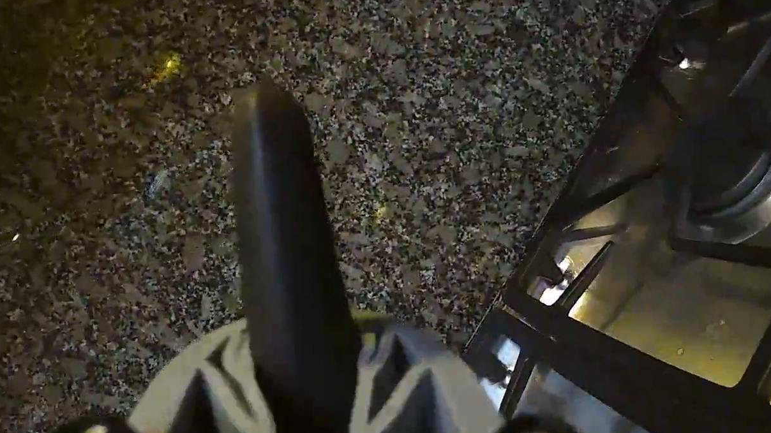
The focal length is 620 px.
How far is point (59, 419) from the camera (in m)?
0.477
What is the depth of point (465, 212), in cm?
53.1
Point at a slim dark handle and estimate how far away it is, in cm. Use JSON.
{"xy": [304, 332], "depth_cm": 10.1}
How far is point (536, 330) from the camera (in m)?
0.405
